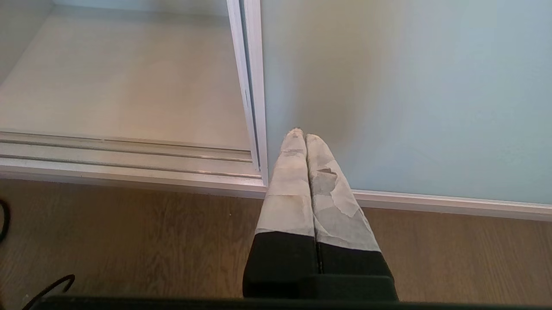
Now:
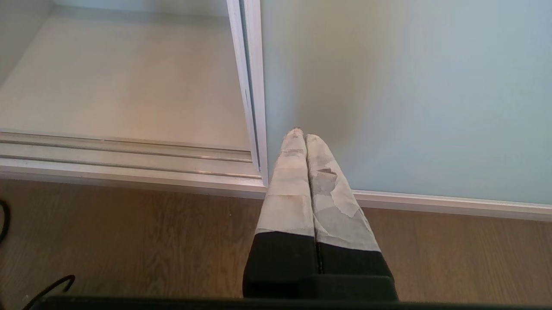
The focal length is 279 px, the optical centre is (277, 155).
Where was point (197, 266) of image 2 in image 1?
[197, 266]
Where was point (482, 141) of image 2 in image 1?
[482, 141]
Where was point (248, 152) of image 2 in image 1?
[248, 152]
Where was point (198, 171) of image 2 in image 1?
[198, 171]
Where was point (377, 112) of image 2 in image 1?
[378, 111]
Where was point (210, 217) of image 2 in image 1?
[210, 216]
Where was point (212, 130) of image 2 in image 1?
[212, 130]
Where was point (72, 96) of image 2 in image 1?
[72, 95]
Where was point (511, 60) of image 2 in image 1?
[512, 60]
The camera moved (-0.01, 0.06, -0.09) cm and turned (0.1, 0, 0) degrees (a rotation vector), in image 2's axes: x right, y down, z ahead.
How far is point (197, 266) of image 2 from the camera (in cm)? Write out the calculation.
Same point in image 1: (197, 266)
Lens distortion: small
Corrected for the turn = (197, 266) rotated by (-0.1, 0, 0) degrees = (197, 267)
Parallax in y = 267 - 266 = 1 px, too small to triangulate
Depth: about 66.1 cm
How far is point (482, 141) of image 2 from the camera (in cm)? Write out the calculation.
Same point in image 1: (482, 141)
Lens distortion: small
Corrected for the turn = (482, 141) rotated by (-0.1, 0, 0) degrees = (482, 141)
Parallax in x = 482 - 482 = 0 px, too small to triangulate
Depth: about 43.0 cm
